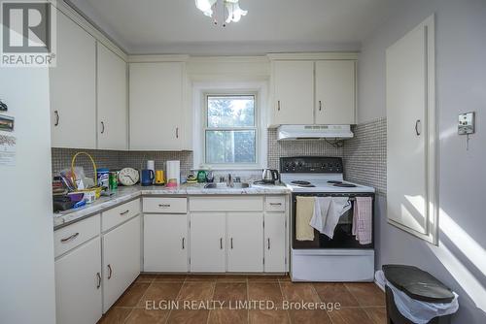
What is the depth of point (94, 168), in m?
1.67
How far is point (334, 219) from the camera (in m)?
2.01
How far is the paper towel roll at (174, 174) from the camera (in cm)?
252.5
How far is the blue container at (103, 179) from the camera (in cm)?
211.3
